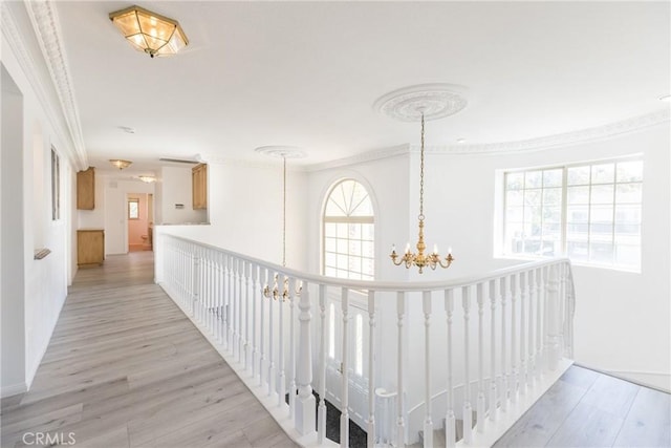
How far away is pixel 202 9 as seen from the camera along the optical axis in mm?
1660

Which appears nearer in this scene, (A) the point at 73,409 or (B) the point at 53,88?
(A) the point at 73,409

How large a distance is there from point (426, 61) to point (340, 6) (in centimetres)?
82

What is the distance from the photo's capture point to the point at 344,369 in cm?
153

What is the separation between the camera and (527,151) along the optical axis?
4406 millimetres

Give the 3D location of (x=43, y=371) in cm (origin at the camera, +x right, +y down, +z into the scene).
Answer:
(-223, 113, 234)

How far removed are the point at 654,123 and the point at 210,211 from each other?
250 inches

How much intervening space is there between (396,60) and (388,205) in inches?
120

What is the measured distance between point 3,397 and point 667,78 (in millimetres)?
5347

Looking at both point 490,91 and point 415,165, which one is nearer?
point 490,91

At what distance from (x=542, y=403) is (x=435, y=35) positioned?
8.24 feet

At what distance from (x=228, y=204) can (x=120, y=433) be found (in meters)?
4.69

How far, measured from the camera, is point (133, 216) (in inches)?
475

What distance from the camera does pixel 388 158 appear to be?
504 centimetres

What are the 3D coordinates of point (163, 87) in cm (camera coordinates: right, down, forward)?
(-147, -117, 263)

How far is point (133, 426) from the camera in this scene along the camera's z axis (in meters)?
1.76

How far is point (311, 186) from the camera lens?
6.90 m

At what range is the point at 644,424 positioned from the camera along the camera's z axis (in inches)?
75.0

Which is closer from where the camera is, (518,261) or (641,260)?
(641,260)

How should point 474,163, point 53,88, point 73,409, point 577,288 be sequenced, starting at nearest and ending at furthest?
point 73,409
point 53,88
point 577,288
point 474,163

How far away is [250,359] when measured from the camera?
93.2 inches

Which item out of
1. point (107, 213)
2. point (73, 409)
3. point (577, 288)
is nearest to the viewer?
point (73, 409)

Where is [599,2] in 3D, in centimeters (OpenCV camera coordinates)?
(139, -116, 162)
